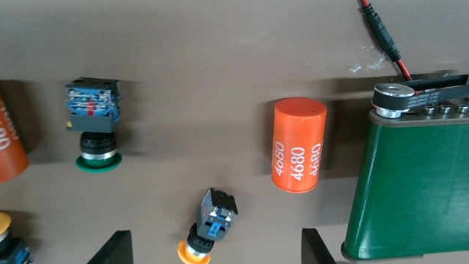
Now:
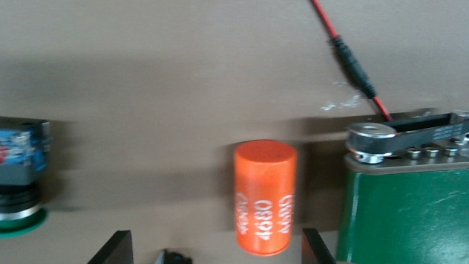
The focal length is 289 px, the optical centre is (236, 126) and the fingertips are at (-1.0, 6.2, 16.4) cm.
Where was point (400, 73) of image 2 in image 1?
[424, 37]
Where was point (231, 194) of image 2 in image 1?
[270, 143]
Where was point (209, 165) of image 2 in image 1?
[251, 118]
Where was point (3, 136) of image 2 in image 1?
[92, 93]
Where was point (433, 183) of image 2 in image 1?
[444, 135]
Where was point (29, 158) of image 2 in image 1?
[110, 111]
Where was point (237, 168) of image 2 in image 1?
[276, 121]
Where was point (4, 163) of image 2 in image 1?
[94, 115]
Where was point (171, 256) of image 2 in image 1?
[217, 193]
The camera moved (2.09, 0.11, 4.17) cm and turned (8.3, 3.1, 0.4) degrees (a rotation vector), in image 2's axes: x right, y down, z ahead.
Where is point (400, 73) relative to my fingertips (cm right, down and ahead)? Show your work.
Same point in image 1: (424, 37)
Lens distortion: small
Without the rotation = (424, 37) rotated by (-8.3, -3.1, -0.4) degrees = (396, 82)
Disparity in y = 82 - 73 = 9 px, too small to triangulate
Depth ~ 23.8 cm
Right of the camera ~ 13.6 cm
Down from the camera ~ -4.5 cm
From the fingertips = (right, down, depth) - fingertips = (13.6, -4.5, 23.8) - (-1.0, 6.2, 16.4) = (14.6, -10.7, 7.4) cm
Would the fingertips close on that exact spot? no
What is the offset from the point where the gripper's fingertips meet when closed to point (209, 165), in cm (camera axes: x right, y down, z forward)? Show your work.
Same point in image 1: (251, 118)
Lens distortion: small
Without the rotation = (251, 118) rotated by (-8.3, -3.1, -0.4) degrees = (235, 160)
Disparity in x = 235 - 209 = 26 px
Pixels from centre = 235 - 236 = -1 px
Depth = (focal length * move right - pixels from centre * move ahead) / disparity = (289 * 2.09 - (-1) * 4.17) / 26 = (604.01 - (-4.17)) / 26 = 608.18 / 26 = 23.4 cm
Right of the camera = (x - centre x) * depth / focal length = (209 - 236) * 23.4 / 289 = -2.2 cm
Down from the camera = (y - centre y) * depth / focal length = (165 - 126) * 23.4 / 289 = 3.2 cm
From the fingertips = (right, down, depth) - fingertips = (-2.2, 3.2, 23.4) - (-1.0, 6.2, 16.4) = (-1.2, -3.0, 7.0) cm
Would the fingertips close on that exact spot? no
